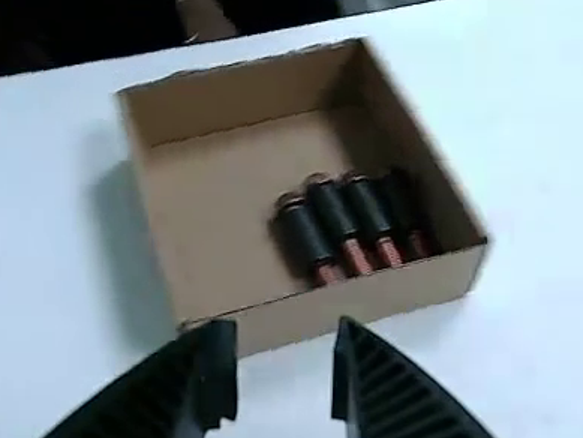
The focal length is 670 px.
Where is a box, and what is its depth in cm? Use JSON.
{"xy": [228, 180], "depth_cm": 39.8}
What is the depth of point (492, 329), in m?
0.341
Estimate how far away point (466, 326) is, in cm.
34.2
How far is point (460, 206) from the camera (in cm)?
32.7
